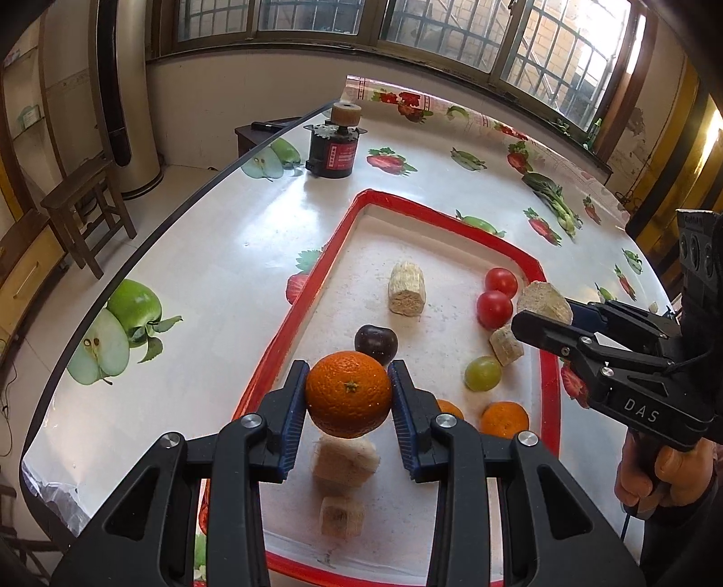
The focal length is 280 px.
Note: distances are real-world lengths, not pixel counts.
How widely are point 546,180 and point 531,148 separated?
0.106 meters

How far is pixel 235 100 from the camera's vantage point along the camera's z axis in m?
1.162

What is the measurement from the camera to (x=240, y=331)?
182 mm

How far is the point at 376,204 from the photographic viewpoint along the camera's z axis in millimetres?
267

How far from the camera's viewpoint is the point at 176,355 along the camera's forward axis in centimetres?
16.0

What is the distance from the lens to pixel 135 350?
0.150 metres

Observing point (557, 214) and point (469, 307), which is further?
point (557, 214)

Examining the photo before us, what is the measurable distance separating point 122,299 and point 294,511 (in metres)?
0.183

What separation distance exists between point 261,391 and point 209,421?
44 millimetres

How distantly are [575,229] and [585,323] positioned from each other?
0.426 meters

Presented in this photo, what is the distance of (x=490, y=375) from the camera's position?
167mm

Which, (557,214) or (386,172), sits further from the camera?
(557,214)

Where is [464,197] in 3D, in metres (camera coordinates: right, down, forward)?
(0.165, -0.139, 0.350)

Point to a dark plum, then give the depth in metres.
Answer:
(376, 343), 0.168 metres

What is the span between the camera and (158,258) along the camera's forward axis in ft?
0.604

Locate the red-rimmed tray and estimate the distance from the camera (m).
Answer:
(335, 235), 0.208 m

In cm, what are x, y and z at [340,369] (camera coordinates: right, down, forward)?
(-0.3, 2.7, 10.1)

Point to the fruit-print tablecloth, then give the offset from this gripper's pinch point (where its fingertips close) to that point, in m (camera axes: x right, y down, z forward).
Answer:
[204, 271], offset (-0.114, -0.055, 0.071)

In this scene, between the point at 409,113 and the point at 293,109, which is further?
the point at 293,109

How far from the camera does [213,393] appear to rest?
152 millimetres

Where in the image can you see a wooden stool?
(78, 184)

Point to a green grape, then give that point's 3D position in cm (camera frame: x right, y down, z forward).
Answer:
(482, 373), at (9.2, 5.2, 16.8)
